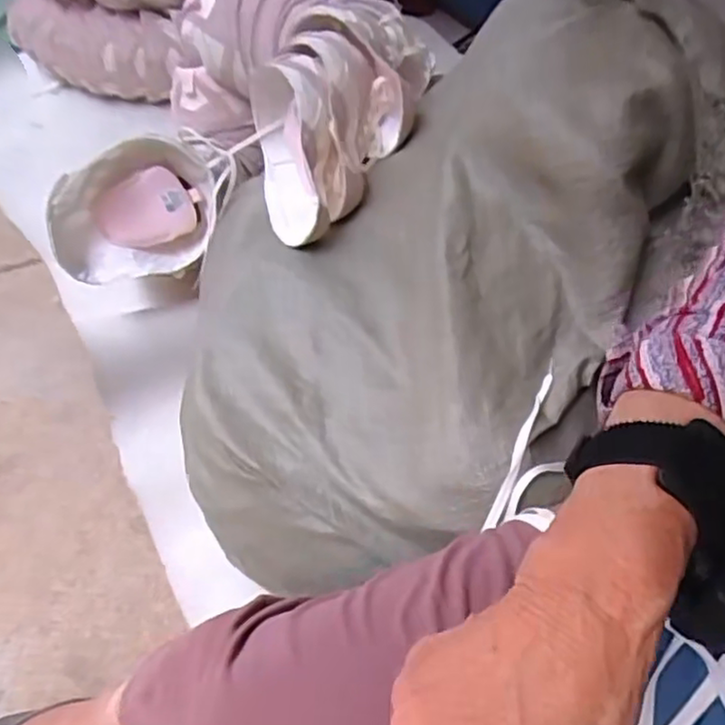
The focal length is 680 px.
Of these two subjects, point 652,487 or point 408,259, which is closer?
point 652,487

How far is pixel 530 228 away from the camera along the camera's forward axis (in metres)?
0.65

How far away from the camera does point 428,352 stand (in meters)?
0.61

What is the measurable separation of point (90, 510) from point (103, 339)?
0.730 feet

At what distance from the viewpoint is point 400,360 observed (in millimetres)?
630

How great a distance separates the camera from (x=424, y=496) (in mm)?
539

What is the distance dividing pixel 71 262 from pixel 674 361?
755 millimetres

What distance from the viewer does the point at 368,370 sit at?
0.64 meters

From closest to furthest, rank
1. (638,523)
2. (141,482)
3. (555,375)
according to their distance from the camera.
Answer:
1. (638,523)
2. (555,375)
3. (141,482)

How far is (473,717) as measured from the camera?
19.8 centimetres

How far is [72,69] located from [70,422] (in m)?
0.77

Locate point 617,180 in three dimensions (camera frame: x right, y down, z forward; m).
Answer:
(0.227, -0.159, 0.600)

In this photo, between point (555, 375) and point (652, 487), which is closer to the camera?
point (652, 487)

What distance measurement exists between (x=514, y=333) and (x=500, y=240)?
100 mm

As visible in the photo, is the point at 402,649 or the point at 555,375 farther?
the point at 555,375

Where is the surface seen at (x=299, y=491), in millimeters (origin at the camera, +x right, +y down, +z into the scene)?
(-55, 117, 605)

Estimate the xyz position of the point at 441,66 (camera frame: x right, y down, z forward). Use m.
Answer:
(0.158, -0.558, 1.358)

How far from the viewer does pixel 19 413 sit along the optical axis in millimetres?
959

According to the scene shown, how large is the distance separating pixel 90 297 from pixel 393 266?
1.464 ft

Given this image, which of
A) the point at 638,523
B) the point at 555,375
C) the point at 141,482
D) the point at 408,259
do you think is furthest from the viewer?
the point at 141,482

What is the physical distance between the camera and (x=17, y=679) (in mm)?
724

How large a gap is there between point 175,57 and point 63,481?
849 millimetres

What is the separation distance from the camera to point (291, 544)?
2.038ft
